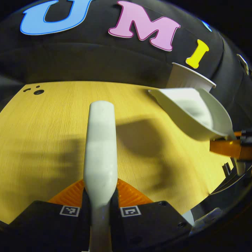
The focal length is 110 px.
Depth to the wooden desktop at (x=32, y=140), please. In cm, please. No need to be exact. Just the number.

22

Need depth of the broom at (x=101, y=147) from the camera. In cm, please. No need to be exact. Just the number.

11

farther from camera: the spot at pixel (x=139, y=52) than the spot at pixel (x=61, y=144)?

yes

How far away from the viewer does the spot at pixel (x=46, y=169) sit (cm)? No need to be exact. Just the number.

19

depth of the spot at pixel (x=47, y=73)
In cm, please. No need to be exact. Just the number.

43

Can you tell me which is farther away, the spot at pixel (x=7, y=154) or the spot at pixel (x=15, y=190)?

spot at pixel (x=7, y=154)

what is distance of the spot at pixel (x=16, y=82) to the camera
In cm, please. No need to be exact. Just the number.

36

